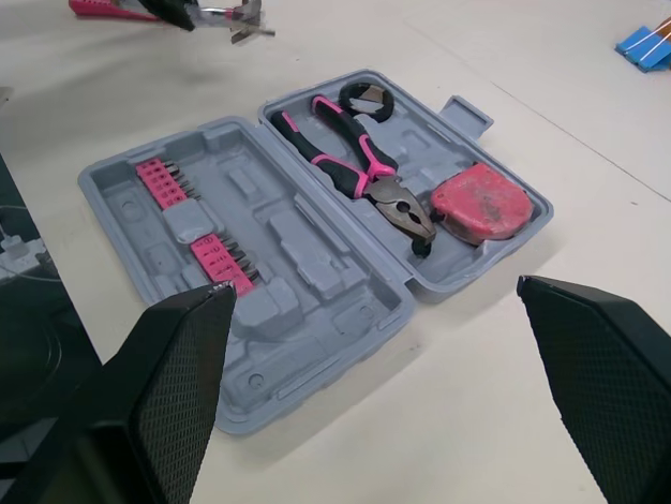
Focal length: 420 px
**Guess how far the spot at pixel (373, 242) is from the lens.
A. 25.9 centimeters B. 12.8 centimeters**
A

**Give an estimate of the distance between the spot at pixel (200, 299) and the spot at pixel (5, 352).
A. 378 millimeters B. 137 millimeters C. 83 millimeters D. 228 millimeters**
A

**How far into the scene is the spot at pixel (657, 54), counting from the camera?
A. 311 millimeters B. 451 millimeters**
B

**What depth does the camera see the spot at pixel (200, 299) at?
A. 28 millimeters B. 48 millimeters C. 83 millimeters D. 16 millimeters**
C

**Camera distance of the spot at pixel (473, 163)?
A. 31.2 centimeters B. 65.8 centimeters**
A

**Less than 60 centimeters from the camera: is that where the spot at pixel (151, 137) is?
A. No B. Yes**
B

